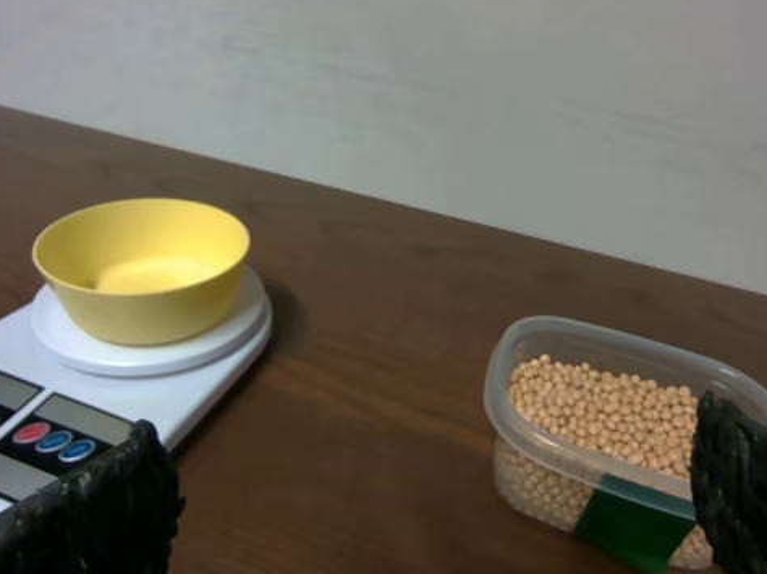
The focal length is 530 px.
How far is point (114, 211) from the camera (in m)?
0.350
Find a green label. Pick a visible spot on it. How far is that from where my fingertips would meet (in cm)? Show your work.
Where the fingertips would meet: pixel (414, 473), depth ≈ 9.5 cm
Green label: pixel (638, 519), depth ≈ 23.6 cm
Ahead = object depth - fingertip depth = 23.6 - 9.5 = 14.1 cm
Right of the fingertips ≈ 10.1 cm
Down from the fingertips ≈ 7.3 cm
Straight-line distance = √(ahead² + right² + down²) = √(14.1² + 10.1² + 7.3²) = 18.8 cm
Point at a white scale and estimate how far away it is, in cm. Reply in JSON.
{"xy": [26, 398], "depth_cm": 28.2}
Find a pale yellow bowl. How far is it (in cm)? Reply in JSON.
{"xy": [138, 259], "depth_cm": 36.2}
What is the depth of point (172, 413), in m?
0.286
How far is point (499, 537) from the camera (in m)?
0.276
